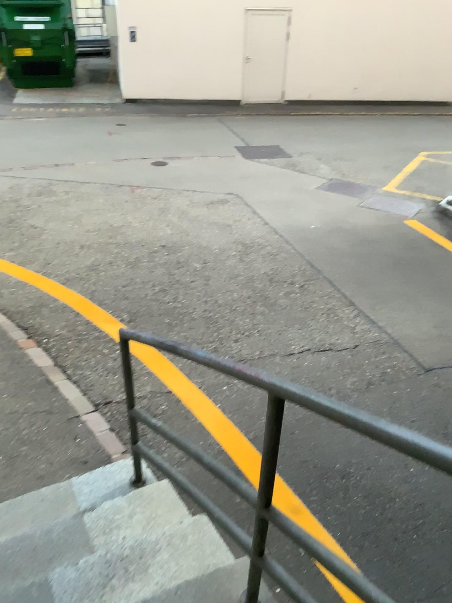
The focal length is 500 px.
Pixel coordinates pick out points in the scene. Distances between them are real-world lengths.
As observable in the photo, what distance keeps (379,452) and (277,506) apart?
72cm

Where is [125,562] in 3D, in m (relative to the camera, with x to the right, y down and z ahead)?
(-0.39, 1.04, 1.94)

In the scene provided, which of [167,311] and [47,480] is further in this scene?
[167,311]

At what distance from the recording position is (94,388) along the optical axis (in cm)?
337

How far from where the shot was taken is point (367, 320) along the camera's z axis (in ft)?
13.5

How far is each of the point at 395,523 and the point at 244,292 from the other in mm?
2393

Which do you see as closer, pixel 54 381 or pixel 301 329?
pixel 54 381

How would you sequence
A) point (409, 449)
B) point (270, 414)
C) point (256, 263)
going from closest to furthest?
point (409, 449) → point (270, 414) → point (256, 263)

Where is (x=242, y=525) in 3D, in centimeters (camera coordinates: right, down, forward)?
(8, 109, 237)

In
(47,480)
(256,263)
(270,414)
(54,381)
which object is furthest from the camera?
(256,263)

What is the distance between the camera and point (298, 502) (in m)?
2.61

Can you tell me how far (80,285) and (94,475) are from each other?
2.29 m

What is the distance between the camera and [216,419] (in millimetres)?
1972

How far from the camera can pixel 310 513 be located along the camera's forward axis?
254 cm

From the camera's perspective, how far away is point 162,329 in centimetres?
402

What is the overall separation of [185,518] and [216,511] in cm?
52

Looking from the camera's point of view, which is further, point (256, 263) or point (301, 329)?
point (256, 263)

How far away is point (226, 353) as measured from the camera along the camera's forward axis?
3.72 meters

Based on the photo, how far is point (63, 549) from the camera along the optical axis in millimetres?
2107

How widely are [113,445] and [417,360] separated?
2207mm

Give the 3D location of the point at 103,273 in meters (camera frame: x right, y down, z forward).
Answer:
(-1.14, -0.20, 4.69)

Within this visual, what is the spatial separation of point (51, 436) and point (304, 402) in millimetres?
2319

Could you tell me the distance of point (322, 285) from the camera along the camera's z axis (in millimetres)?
4617
